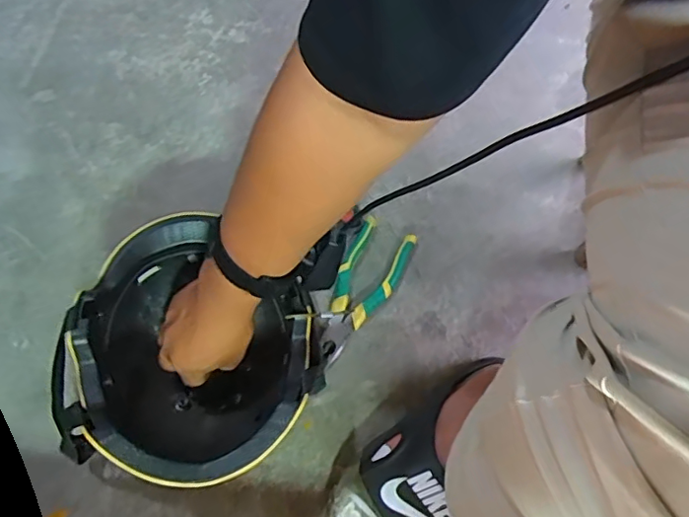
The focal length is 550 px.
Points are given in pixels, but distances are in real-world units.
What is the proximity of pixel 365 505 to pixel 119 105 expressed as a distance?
0.619m

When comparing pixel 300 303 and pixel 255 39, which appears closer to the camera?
pixel 300 303

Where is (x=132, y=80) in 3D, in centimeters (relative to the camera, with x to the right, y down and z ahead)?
(-30.7, -25.8, 79.6)

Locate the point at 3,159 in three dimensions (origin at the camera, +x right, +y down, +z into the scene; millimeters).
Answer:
(-461, -134, 742)

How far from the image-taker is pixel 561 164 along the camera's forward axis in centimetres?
74.1

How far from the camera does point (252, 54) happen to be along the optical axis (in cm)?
81.6

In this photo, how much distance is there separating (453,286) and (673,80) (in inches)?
18.11

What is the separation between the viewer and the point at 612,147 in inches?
9.68

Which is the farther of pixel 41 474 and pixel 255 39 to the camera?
pixel 255 39

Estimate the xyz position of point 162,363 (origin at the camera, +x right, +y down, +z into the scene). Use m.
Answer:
(-0.184, 0.106, 0.553)

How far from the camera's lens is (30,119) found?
0.766 metres

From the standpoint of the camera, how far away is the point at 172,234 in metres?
0.569

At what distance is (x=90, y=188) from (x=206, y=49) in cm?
27.5

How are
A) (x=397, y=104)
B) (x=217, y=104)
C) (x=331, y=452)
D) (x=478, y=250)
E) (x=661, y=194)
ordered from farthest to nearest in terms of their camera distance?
(x=217, y=104) → (x=478, y=250) → (x=331, y=452) → (x=397, y=104) → (x=661, y=194)

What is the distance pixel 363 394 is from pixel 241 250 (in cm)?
28.2

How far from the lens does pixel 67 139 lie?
75.9cm

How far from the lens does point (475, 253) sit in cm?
69.4

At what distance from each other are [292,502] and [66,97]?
2.086 feet

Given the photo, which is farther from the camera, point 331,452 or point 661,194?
point 331,452

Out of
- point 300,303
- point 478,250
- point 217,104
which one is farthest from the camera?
point 217,104

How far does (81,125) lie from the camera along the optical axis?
2.530ft

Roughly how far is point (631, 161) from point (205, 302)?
35.8 centimetres

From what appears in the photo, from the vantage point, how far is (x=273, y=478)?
23.09 inches
